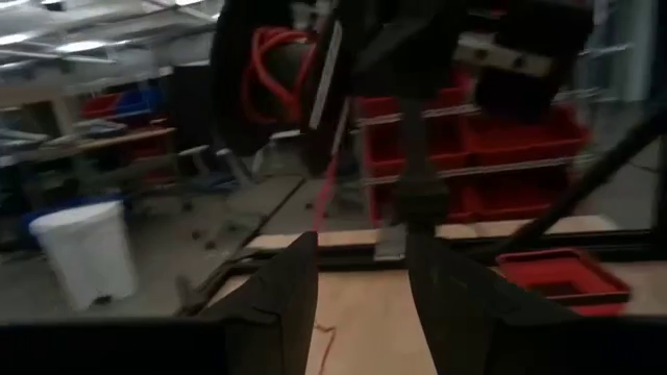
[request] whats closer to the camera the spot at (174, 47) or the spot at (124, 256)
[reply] the spot at (124, 256)
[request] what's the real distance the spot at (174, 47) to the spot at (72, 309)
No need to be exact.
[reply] I'd say 14 ft.
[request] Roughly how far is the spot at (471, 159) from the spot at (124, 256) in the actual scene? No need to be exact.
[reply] 7 ft
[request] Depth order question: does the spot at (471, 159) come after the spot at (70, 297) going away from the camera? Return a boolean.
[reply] False
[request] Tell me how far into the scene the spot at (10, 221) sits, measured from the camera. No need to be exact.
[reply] I'd say 10 ft.
